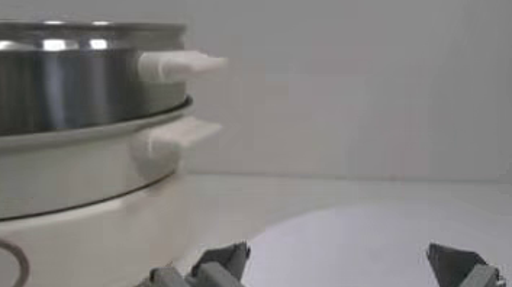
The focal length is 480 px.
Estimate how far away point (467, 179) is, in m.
0.71
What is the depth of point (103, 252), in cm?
36.9
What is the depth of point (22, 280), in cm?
33.7
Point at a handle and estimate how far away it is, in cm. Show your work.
Pixel: (164, 67)
Opposite edges: (138, 69), (226, 63)
Apparent span = √((226 − 138)² + (69 − 63)²) = 88 px
Real span ≈ 7.4 cm
Distance = focal length × real span ÷ apparent span = 480 × 7.4 ÷ 88 = 40.4 cm
